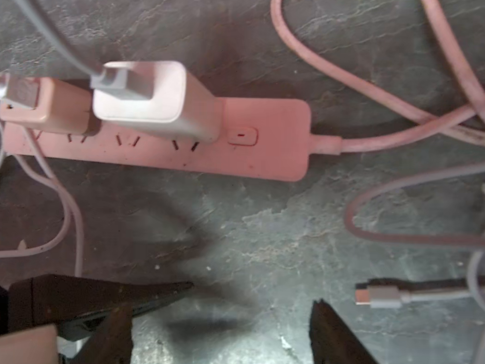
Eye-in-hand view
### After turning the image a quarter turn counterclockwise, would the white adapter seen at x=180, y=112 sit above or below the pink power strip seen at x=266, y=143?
Below

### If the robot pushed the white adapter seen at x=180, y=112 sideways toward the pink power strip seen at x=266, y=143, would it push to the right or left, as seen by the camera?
Right

